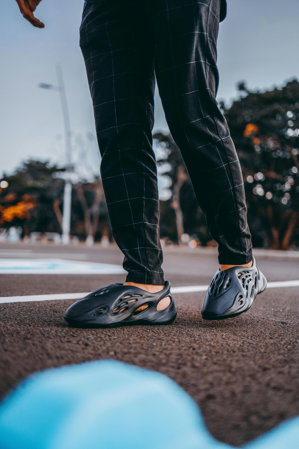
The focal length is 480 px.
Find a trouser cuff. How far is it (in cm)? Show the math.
Location: (145, 277)
Opposite edges: (127, 276), (163, 279)
Apparent size = sqrt((163 - 127)^2 + (279 - 276)^2) = 36 px
Physical size: about 10.0 cm
Distance = focal length * physical size / apparent size = 480 * 10.0 / 36 = 133.3 cm
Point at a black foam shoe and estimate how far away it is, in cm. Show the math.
Location: (121, 308)
Opposite edges: (66, 311), (174, 304)
Apparent size = sqrt((174 - 66)^2 + (311 - 304)^2) = 108 px
Physical size: about 27.9 cm
Distance = focal length * physical size / apparent size = 480 * 27.9 / 108 = 124.0 cm
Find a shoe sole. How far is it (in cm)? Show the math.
Location: (118, 324)
Opposite edges: (69, 324), (175, 319)
Apparent size = sqrt((175 - 69)^2 + (324 - 319)^2) = 106 px
Physical size: about 26.5 cm
Distance = focal length * physical size / apparent size = 480 * 26.5 / 106 = 120.0 cm
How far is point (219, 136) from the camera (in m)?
1.32
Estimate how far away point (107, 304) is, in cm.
120.8
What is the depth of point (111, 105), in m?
1.36
